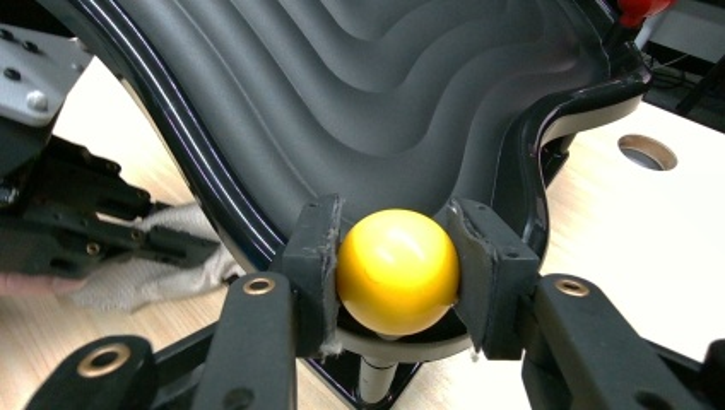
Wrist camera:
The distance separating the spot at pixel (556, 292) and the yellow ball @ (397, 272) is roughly 3 centimeters.
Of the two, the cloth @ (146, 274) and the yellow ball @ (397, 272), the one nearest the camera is the yellow ball.
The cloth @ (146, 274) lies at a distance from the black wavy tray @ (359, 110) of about 16 centimeters.
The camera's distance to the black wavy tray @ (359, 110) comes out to 16 centimeters.
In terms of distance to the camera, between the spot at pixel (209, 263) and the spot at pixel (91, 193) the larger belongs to the spot at pixel (209, 263).
